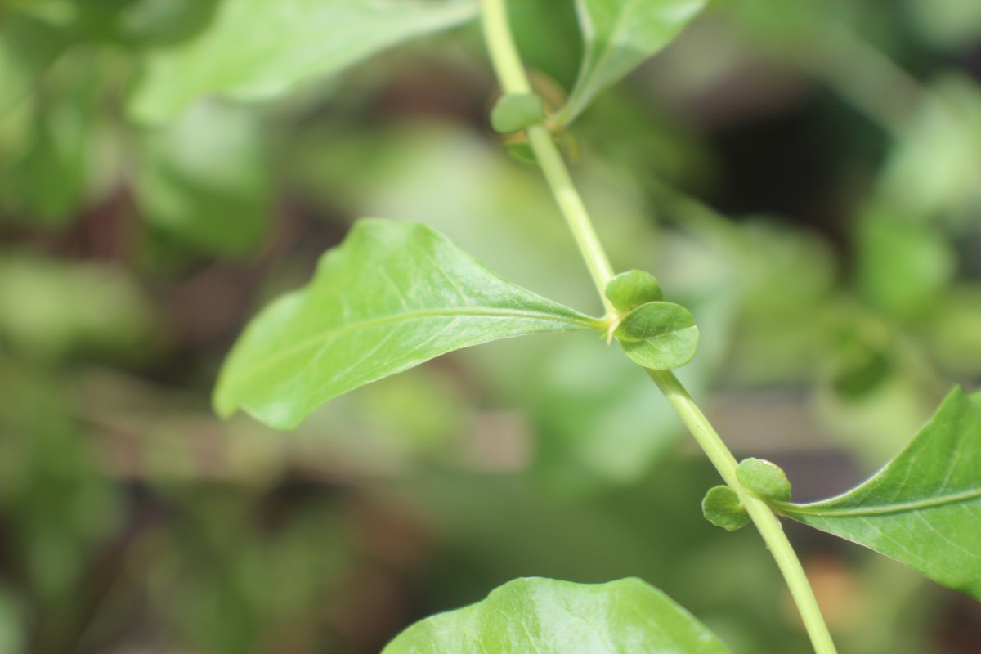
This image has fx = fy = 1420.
i need the depth for the green leaf at column 374, row 320
No need to be exact.
About 179 mm
Let me know the length of the green leaf at column 374, row 320. No need to be exact.
About 48 mm
width of the green leaf at column 374, row 320? No need to be exact.
About 19 mm
